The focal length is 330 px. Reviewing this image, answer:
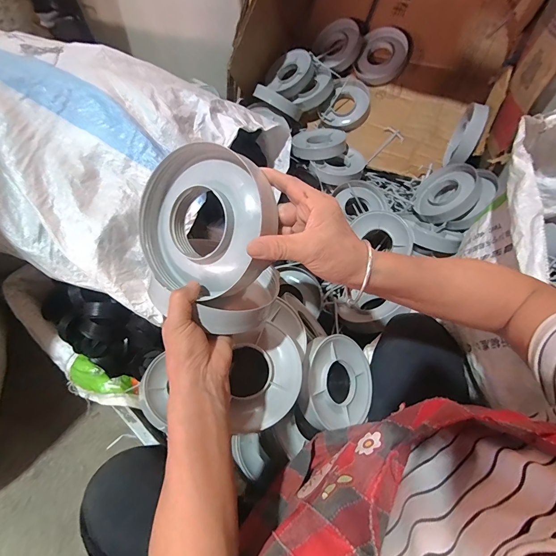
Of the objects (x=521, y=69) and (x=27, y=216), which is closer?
(x=27, y=216)

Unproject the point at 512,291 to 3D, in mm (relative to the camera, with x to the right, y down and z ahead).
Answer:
(239, 14, 338)

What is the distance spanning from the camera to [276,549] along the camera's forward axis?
0.260 meters

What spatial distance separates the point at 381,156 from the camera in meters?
0.972

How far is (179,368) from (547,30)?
2.940 feet

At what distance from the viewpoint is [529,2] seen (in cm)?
81.7

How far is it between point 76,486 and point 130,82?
899 millimetres

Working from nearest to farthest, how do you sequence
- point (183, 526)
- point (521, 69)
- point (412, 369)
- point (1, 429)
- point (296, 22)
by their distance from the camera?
1. point (183, 526)
2. point (412, 369)
3. point (521, 69)
4. point (1, 429)
5. point (296, 22)

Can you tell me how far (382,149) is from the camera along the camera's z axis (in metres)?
0.975

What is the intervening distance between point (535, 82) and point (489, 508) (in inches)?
31.85

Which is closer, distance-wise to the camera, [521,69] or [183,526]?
[183,526]

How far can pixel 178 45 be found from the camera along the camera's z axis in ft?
3.992

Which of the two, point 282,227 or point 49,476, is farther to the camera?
point 49,476

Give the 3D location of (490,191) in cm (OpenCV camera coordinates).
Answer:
(51.0, -20.9, 79.6)

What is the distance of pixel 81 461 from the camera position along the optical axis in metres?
0.791

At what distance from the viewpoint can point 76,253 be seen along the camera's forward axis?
1.877 ft

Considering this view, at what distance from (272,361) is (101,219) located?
1.285ft

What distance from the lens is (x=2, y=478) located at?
0.779 meters

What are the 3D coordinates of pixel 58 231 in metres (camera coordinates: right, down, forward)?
(-0.374, -0.079, 0.564)

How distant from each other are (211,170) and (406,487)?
333 millimetres

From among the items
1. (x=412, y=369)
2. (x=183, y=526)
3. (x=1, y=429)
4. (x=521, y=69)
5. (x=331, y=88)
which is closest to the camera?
(x=183, y=526)

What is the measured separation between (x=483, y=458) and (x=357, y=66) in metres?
1.115

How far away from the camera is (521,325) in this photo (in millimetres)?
327
